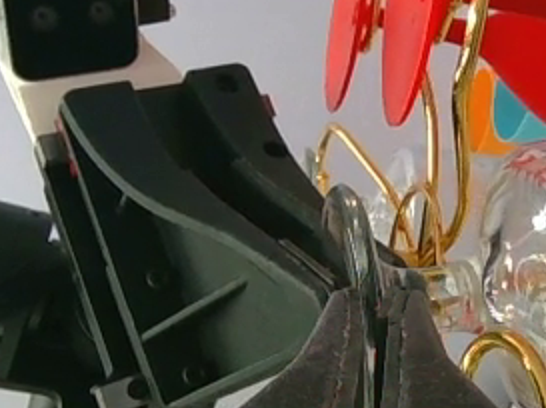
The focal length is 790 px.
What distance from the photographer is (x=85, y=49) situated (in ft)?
0.90

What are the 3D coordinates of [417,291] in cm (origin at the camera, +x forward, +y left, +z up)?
(13.8, -2.6, -1.6)

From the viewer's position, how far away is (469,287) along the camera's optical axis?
16.7 cm

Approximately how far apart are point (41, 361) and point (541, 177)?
0.23 m

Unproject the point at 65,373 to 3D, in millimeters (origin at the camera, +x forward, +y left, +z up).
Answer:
(339, 83, -69)

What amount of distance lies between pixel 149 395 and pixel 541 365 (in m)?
0.13

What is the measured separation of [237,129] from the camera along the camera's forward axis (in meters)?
0.25

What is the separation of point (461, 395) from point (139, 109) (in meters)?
0.17

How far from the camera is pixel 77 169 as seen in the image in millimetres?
245

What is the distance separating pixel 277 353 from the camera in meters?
0.19

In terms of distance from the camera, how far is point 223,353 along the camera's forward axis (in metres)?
0.21

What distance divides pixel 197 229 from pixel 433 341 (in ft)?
0.36

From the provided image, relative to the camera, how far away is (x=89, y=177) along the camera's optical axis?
0.24 m

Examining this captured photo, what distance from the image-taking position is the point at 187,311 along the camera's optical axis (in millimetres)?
220

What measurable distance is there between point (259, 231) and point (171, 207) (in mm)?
27

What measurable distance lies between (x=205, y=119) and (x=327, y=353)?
0.16m

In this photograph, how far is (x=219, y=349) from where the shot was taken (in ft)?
0.71

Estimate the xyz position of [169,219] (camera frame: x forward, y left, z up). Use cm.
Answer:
(21.6, 2.7, -0.4)
